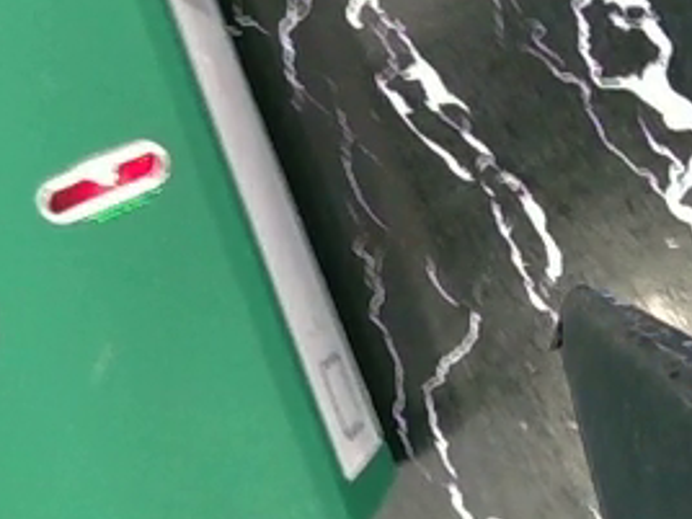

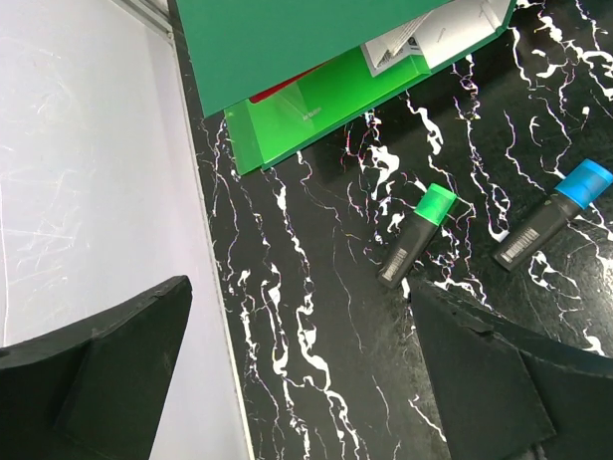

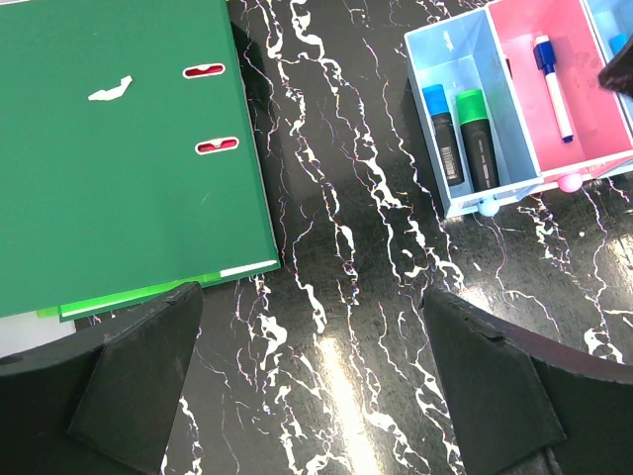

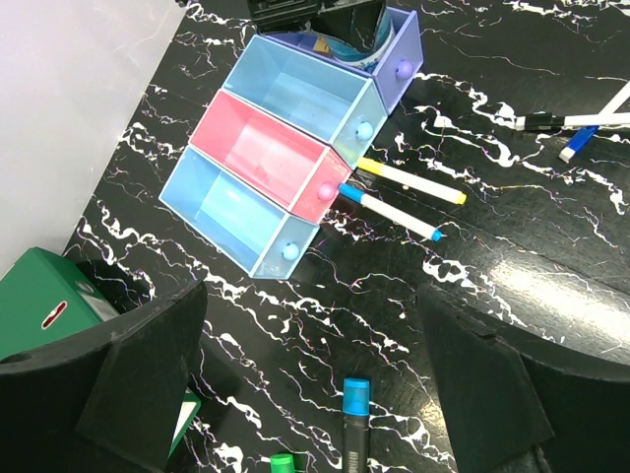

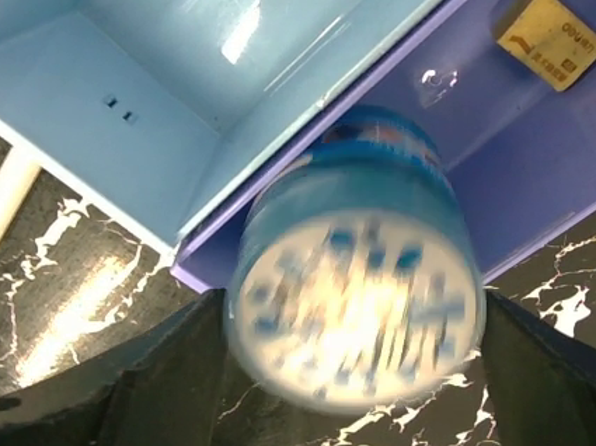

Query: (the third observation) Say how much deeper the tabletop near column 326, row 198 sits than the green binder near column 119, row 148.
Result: 6 centimetres
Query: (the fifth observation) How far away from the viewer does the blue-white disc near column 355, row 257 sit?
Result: 11 centimetres
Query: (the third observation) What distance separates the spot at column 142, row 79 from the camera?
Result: 37 centimetres
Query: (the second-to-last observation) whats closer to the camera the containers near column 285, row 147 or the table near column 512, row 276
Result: the table
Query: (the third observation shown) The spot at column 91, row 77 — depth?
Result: 37 centimetres
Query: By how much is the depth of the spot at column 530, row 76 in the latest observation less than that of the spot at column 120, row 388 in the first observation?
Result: 9 centimetres
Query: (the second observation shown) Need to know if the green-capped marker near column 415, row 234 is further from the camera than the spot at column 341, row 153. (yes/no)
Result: no
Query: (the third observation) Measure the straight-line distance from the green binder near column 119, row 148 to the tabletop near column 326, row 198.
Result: 21 centimetres
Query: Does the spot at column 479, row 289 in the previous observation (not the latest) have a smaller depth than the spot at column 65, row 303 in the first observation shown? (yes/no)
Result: no
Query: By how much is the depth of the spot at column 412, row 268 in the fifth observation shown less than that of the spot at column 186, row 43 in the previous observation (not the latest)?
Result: 47 centimetres
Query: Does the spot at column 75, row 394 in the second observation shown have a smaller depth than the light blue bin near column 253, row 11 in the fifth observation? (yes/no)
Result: yes
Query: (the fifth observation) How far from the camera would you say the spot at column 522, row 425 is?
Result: 10 centimetres
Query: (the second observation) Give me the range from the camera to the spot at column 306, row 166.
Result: 44 centimetres
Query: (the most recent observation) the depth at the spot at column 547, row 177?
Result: 17 centimetres
